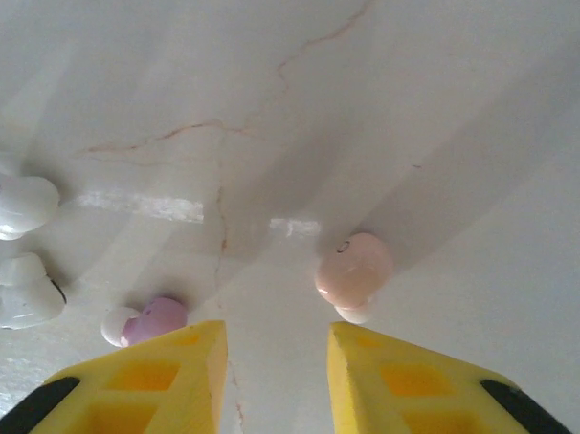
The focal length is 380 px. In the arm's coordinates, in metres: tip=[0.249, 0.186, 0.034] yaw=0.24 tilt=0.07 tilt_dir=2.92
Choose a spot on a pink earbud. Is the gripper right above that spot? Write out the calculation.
Pink earbud: at (354, 273)
Going straight down, the gripper lands at: (281, 288)
Offset right in the picture ≈ 0.021 m
Offset up in the picture ≈ 0.009 m
Picture right, in the arm's axes = (cos(yaw), sin(yaw)) = (cos(0.24), sin(0.24)) = (0.971, 0.238)
Picture up, in the arm's axes = (-sin(yaw), cos(yaw)) = (-0.238, 0.971)
Move = offset right × picture right + offset up × picture up = 0.021 × (0.971, 0.238) + 0.009 × (-0.238, 0.971) = (0.018, 0.014) m
Target = tip + move = (0.249, 0.186) + (0.018, 0.014) = (0.267, 0.200) m
Distance to move = √(0.018² + 0.014²) = 0.023 m
Lined up (within 0.02 m)? 0.023 ≥ 0.02, so no
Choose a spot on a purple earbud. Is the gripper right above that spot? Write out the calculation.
Purple earbud: at (154, 319)
Going straight down, the gripper lands at: (281, 288)
Offset right in the picture ≈ -0.037 m
Offset up in the picture ≈ -0.007 m
Picture right, in the arm's axes = (cos(yaw), sin(yaw)) = (cos(0.24), sin(0.24)) = (0.971, 0.238)
Picture up, in the arm's axes = (-sin(yaw), cos(yaw)) = (-0.238, 0.971)
Move = offset right × picture right + offset up × picture up = -0.037 × (0.971, 0.238) + (-0.007) × (-0.238, 0.971) = (-0.034, -0.016) m
Target = tip + move = (0.249, 0.186) + (-0.034, -0.016) = (0.215, 0.170) m
Distance to move = √((-0.034)² + (-0.016)²) = 0.038 m
Lined up (within 0.02 m)? 0.038 ≥ 0.02, so no
